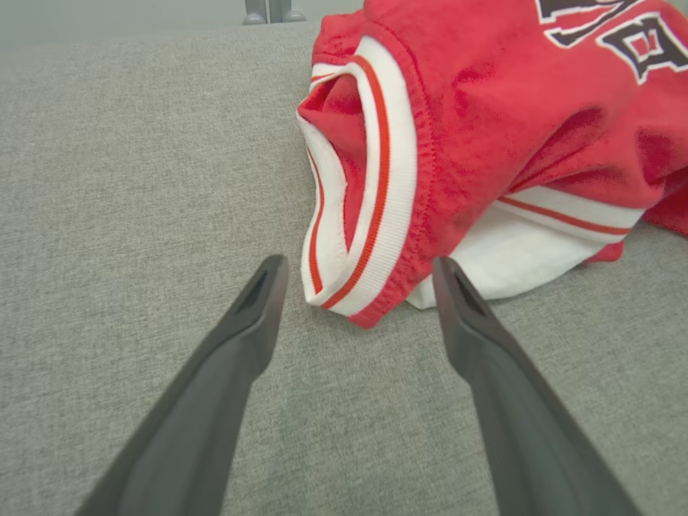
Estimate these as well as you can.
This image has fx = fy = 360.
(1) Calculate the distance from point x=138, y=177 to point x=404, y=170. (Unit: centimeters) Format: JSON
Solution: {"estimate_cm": 15.1}
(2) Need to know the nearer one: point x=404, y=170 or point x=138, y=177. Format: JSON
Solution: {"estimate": "point x=404, y=170"}
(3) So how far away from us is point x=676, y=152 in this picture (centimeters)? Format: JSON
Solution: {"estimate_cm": 12.9}
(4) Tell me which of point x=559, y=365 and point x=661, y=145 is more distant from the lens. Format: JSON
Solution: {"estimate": "point x=559, y=365"}
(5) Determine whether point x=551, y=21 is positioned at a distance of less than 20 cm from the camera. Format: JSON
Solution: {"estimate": true}
